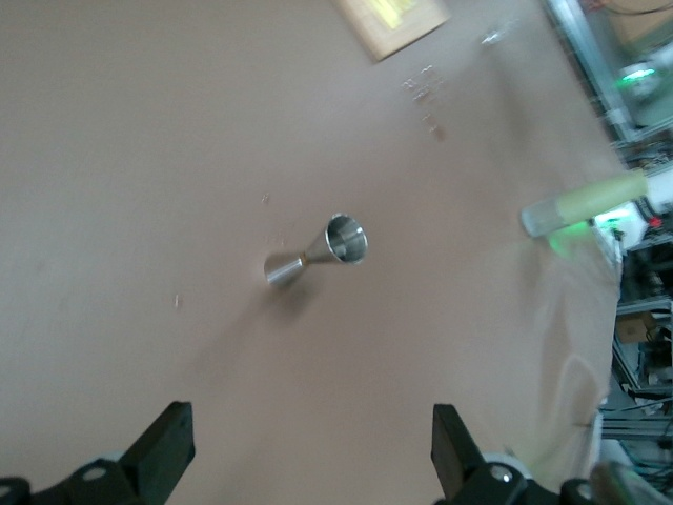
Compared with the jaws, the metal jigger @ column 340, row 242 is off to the right.
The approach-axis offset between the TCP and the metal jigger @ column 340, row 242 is 231 millimetres.
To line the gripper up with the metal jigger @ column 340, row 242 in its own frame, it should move 10 millimetres to the right and 56 millimetres up.
